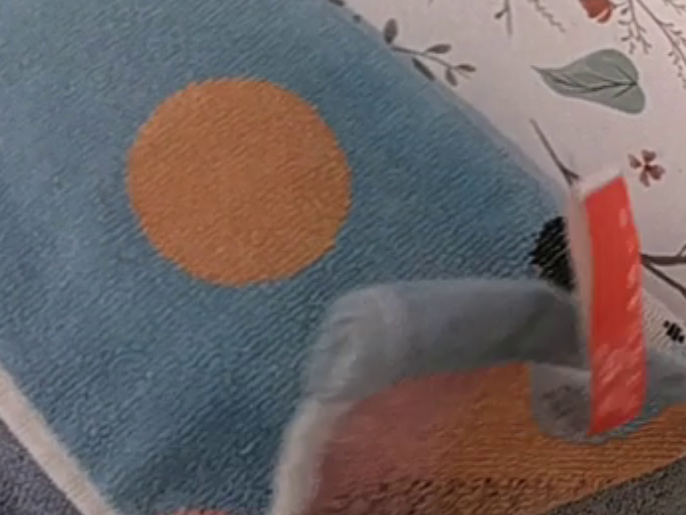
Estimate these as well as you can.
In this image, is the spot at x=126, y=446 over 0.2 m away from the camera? no
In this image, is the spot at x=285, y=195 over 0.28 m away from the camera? no
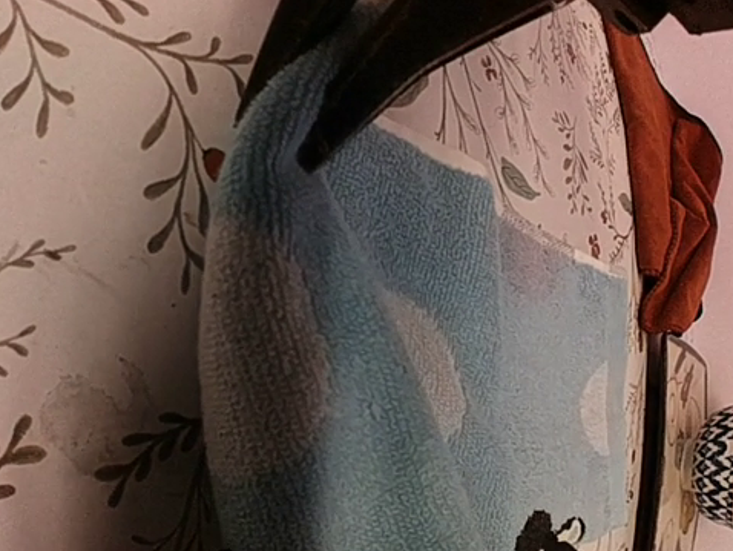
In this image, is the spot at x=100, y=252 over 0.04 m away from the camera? yes
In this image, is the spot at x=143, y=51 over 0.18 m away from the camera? no
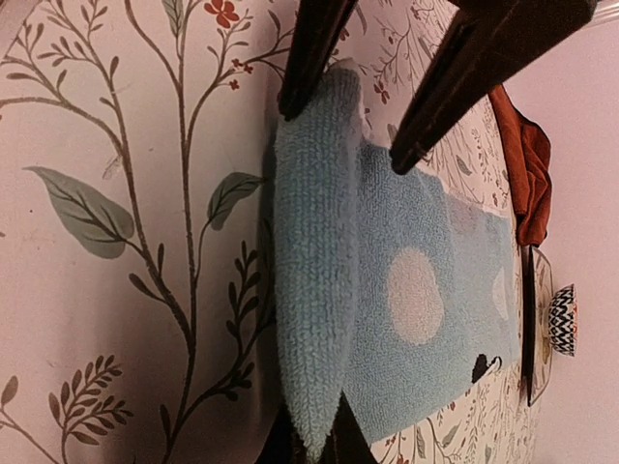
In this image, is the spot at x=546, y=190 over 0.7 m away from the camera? no
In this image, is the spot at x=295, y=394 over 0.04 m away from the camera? yes
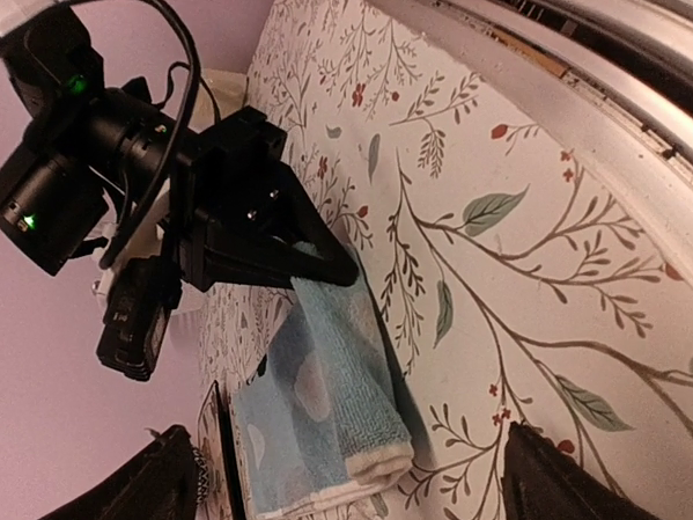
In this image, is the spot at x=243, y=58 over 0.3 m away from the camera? yes
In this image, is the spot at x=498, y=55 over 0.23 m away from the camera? no
